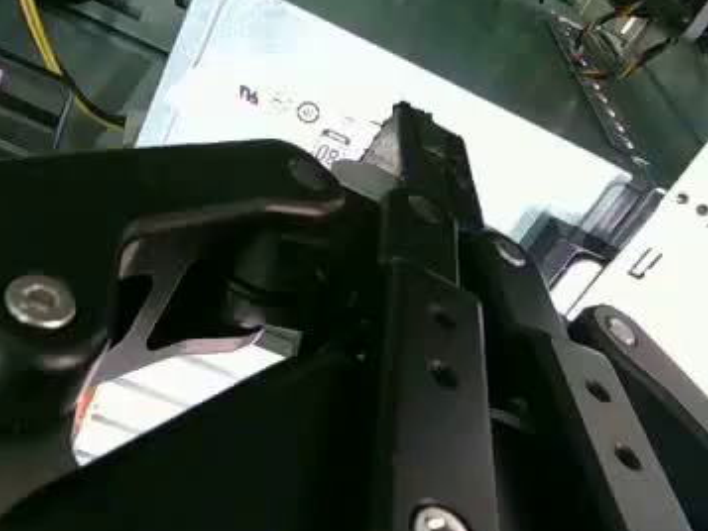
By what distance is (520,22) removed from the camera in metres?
0.308

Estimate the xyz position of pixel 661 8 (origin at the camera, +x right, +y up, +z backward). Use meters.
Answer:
(0.094, 0.078, -0.232)

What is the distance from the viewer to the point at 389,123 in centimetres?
15.9

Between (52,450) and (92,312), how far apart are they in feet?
0.045

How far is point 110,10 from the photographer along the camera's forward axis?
14.09 inches

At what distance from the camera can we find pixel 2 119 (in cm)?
22.8

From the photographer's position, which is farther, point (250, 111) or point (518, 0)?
point (518, 0)

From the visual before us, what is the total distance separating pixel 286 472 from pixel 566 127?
0.590 ft

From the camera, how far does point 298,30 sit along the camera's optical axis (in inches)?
8.11

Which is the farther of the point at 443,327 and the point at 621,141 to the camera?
the point at 621,141

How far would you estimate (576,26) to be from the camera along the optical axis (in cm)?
33.7

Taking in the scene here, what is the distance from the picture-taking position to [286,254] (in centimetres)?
11.3

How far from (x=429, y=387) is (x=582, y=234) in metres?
0.165

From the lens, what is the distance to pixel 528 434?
0.315 ft

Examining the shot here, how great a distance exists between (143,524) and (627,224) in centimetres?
19.6

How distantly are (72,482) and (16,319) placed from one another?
0.65 inches

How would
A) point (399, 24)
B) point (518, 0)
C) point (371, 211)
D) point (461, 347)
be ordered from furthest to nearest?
1. point (518, 0)
2. point (399, 24)
3. point (371, 211)
4. point (461, 347)

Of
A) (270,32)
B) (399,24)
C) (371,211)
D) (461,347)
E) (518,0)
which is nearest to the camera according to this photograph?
(461,347)

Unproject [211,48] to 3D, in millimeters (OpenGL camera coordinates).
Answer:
(-39, 59, -209)

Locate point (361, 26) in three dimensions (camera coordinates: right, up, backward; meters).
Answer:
(0.002, 0.066, -0.213)

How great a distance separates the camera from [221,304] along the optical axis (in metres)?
0.113

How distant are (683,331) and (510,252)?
14.54 inches
